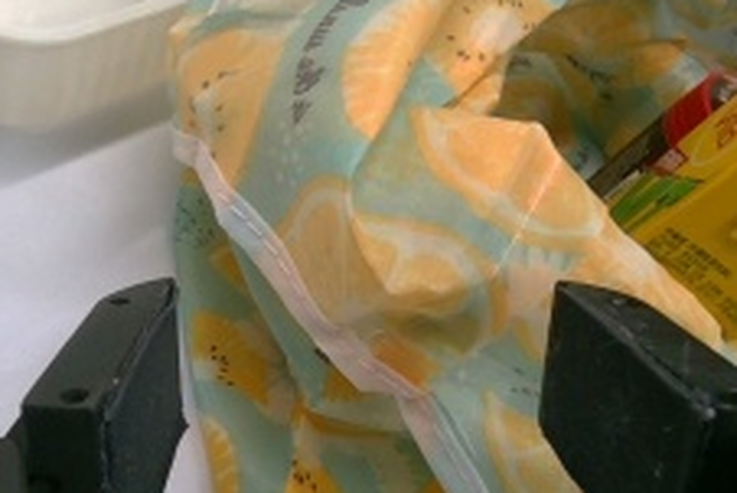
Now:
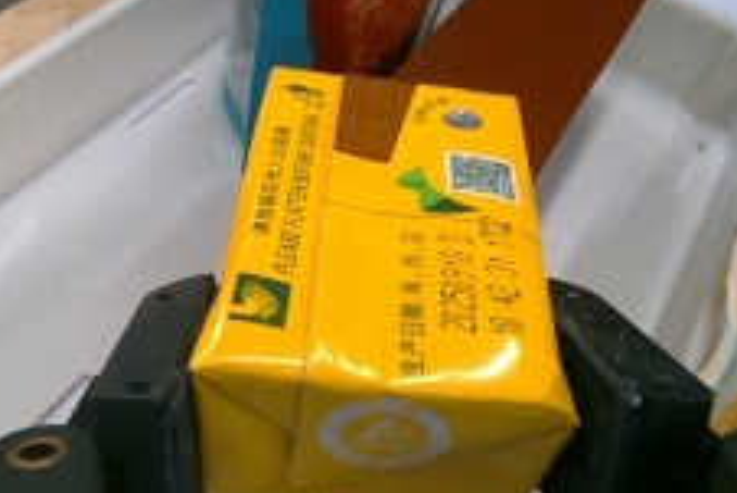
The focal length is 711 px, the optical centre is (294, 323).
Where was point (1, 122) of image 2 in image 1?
out of view
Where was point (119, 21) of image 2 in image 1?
out of view
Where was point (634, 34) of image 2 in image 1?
out of view
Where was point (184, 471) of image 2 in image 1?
on the gripper
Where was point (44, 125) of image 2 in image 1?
out of view
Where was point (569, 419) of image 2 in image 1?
on the gripper
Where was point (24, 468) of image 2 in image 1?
on the gripper
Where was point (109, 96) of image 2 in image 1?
out of view
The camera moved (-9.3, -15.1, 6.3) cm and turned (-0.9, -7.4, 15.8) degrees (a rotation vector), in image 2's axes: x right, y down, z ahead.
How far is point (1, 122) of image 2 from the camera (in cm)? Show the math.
Match in image 1: out of view, so can't triangulate
Depth by eye ≈ 20.9 cm
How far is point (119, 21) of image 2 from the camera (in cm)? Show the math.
Match in image 1: out of view, so can't triangulate
Depth by eye ≈ 23.1 cm
